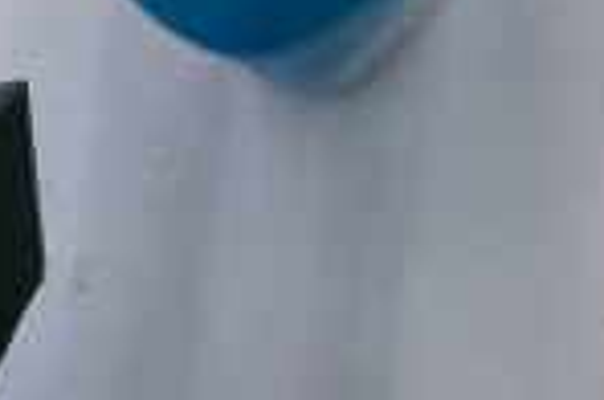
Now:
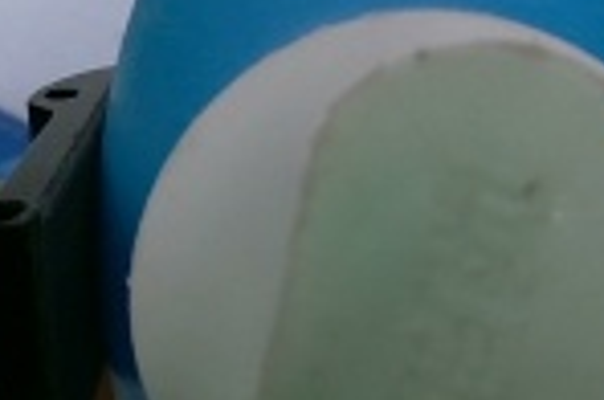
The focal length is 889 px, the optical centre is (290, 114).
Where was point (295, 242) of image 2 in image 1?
moved
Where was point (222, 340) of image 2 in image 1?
moved
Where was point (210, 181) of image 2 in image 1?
moved
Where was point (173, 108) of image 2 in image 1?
moved
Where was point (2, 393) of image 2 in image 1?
on the gripper
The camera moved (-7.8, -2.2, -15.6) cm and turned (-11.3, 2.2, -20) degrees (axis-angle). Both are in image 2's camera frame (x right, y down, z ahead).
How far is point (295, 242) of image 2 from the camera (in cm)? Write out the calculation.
Match in image 1: it moved, so can't triangulate
Depth by eye: about 6.1 cm
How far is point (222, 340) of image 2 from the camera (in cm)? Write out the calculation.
Match in image 1: it moved, so can't triangulate
Depth by eye: about 6.4 cm
